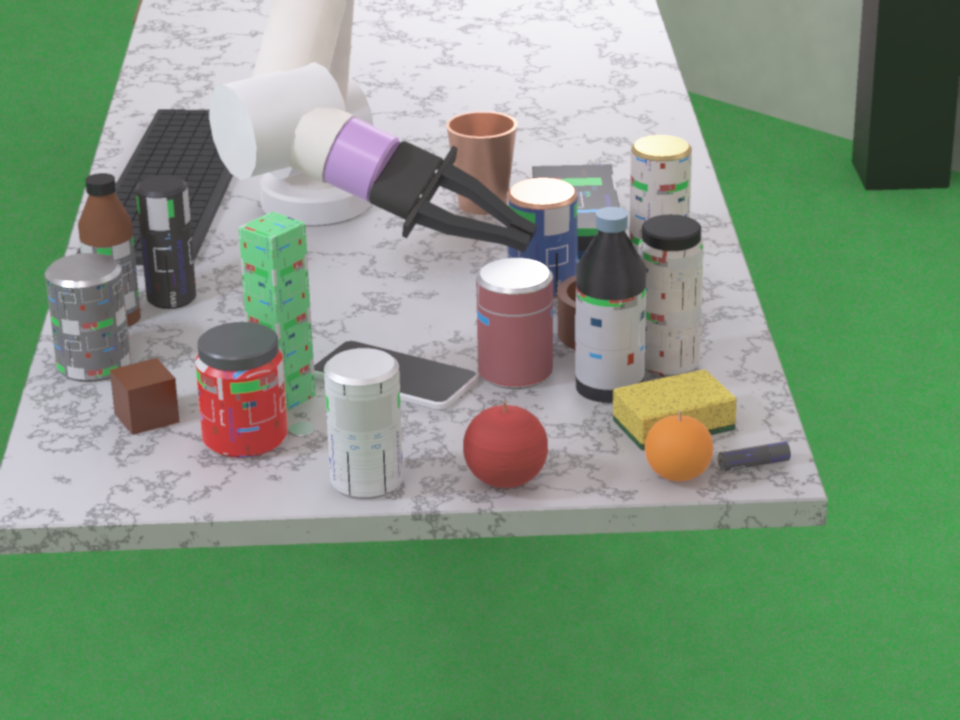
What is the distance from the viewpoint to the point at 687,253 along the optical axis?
2079 mm

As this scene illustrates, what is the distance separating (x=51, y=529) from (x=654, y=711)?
1.306 metres

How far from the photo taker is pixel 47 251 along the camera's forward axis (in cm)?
438.9

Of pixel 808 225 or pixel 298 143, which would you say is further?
pixel 808 225

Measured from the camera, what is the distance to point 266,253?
6.609ft

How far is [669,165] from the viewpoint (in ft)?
7.630

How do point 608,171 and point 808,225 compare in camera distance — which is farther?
point 808,225

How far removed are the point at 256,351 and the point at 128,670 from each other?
1.272m

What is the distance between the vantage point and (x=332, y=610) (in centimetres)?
324.9

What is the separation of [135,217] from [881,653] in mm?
1313

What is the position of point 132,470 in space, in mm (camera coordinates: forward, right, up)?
(2000, -319, -102)

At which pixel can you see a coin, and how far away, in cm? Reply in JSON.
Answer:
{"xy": [302, 429], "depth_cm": 205.8}

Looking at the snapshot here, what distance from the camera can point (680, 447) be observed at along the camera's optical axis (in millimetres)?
1933

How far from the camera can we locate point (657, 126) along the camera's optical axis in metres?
2.723

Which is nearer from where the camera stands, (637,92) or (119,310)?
(119,310)

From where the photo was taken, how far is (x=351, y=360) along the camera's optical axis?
6.310 ft

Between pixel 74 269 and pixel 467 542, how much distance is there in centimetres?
138.8

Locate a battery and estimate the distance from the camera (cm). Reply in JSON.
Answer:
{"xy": [754, 456], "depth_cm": 197.7}

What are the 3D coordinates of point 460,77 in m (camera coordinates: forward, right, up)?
(2.888, -0.026, 0.375)
